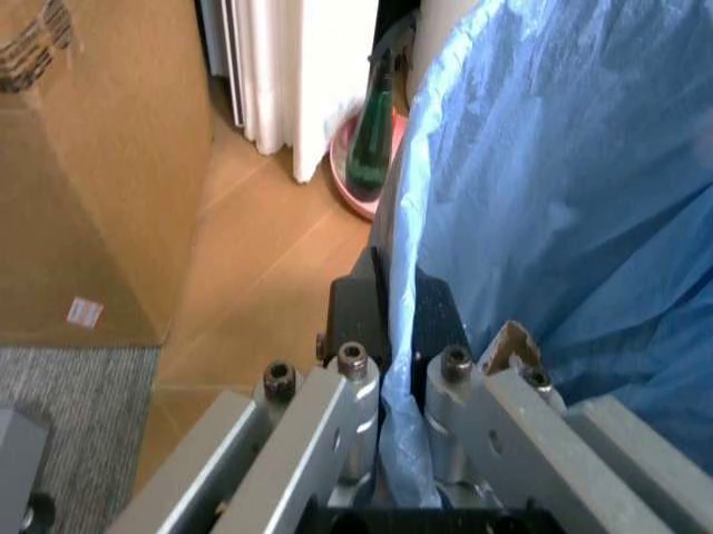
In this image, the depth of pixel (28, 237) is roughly 325 millimeters.
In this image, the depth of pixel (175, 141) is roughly 473 millimeters.
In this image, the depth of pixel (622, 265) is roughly 200 millimeters.
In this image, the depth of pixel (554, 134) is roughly 172 millimeters.
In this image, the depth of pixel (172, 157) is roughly 468 millimeters.
